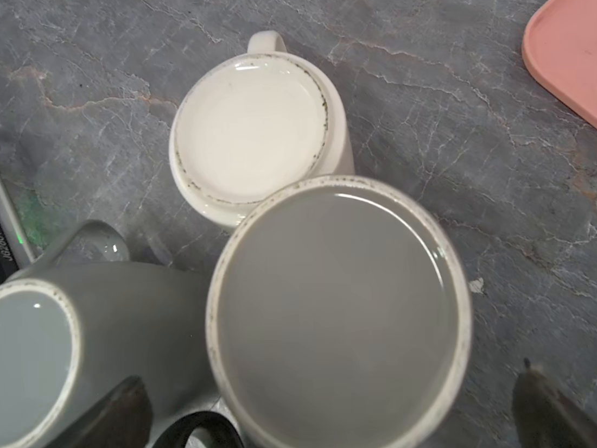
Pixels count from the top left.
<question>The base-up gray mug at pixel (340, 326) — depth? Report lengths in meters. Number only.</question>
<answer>0.106</answer>
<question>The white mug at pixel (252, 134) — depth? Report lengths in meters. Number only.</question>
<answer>0.159</answer>
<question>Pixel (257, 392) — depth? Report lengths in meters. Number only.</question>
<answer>0.105</answer>
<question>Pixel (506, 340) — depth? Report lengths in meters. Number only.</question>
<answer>0.194</answer>
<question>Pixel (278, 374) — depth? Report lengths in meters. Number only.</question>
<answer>0.106</answer>
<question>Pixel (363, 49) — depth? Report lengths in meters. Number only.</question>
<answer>0.251</answer>
